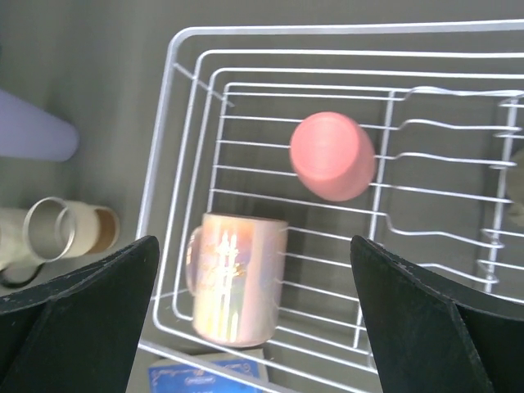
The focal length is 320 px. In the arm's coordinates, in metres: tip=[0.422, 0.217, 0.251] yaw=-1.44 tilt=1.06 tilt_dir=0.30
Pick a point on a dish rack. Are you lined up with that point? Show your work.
Dish rack: at (437, 110)
Going straight down, the gripper lands at: (315, 247)
Error right in the picture ≈ 0.135 m
Error up in the picture ≈ 0.145 m
Picture right, in the arm's axes = (cos(yaw), sin(yaw)) = (cos(-1.44), sin(-1.44)) = (0.130, -0.991)
Picture up, in the arm's axes = (-sin(yaw), cos(yaw)) = (0.991, 0.130)
Move = error right × picture right + error up × picture up = 0.135 × (0.130, -0.991) + 0.145 × (0.991, 0.130) = (0.161, -0.115) m
Goal = tip + move = (0.422, 0.217) + (0.161, -0.115) = (0.583, 0.102) m
Length of the move = √(0.161² + (-0.115)²) = 0.198 m
Lined up (within 0.02 m)? 0.198 ≥ 0.02, so no
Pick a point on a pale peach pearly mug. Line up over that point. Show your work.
Pale peach pearly mug: at (235, 259)
Going straight down, the gripper lands at: (315, 247)
Error right in the picture ≈ -0.059 m
Error up in the picture ≈ -0.011 m
Picture right, in the arm's axes = (cos(yaw), sin(yaw)) = (cos(-1.44), sin(-1.44)) = (0.130, -0.991)
Picture up, in the arm's axes = (-sin(yaw), cos(yaw)) = (0.991, 0.130)
Move = error right × picture right + error up × picture up = -0.059 × (0.130, -0.991) + (-0.011) × (0.991, 0.130) = (-0.019, 0.057) m
Goal = tip + move = (0.422, 0.217) + (-0.019, 0.057) = (0.403, 0.274) m
Length of the move = √((-0.019)² + 0.057²) = 0.060 m
Lined up before the move (within 0.02 m)? 0.060 ≥ 0.02, so no
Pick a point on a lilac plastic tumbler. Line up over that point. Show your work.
Lilac plastic tumbler: at (33, 134)
Going straight down, the gripper lands at: (315, 247)
Error right in the picture ≈ -0.348 m
Error up in the picture ≈ 0.144 m
Picture right, in the arm's axes = (cos(yaw), sin(yaw)) = (cos(-1.44), sin(-1.44)) = (0.130, -0.991)
Picture up, in the arm's axes = (-sin(yaw), cos(yaw)) = (0.991, 0.130)
Move = error right × picture right + error up × picture up = -0.348 × (0.130, -0.991) + 0.144 × (0.991, 0.130) = (0.097, 0.364) m
Goal = tip + move = (0.422, 0.217) + (0.097, 0.364) = (0.519, 0.581) m
Length of the move = √(0.097² + 0.364²) = 0.377 m
Lined up before the move (within 0.02 m)? 0.377 ≥ 0.02, so no
